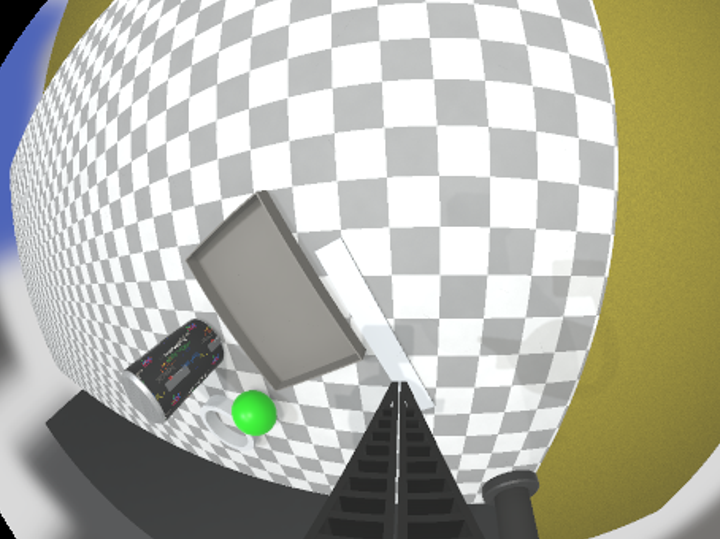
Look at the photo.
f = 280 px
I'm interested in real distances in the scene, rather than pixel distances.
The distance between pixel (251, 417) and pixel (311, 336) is 12.1 centimetres.
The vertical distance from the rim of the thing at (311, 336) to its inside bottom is 1.6 centimetres.
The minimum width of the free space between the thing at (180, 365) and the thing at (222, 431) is 5.9 centimetres.
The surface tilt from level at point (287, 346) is 0°.
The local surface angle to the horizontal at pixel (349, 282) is 0°.
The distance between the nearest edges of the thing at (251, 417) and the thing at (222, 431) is 2.4 centimetres.
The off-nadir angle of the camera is 22°.
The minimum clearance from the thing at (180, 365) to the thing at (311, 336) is 3.8 centimetres.
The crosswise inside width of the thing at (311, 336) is 11.5 centimetres.
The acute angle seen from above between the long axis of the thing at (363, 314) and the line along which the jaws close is 63°.
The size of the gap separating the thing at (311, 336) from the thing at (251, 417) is 2.1 centimetres.
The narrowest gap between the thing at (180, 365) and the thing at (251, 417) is 4.2 centimetres.
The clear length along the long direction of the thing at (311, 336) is 17.0 centimetres.
